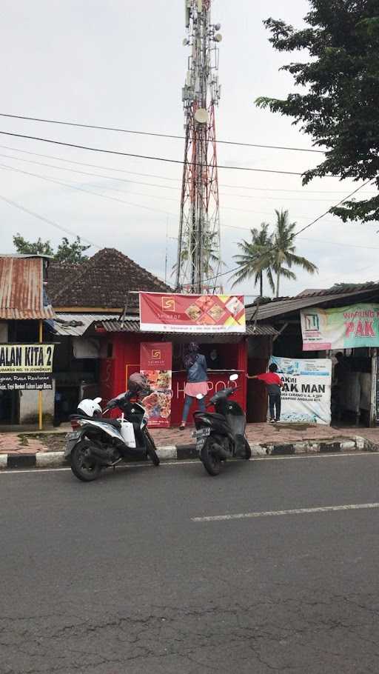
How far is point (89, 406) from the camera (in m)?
7.555
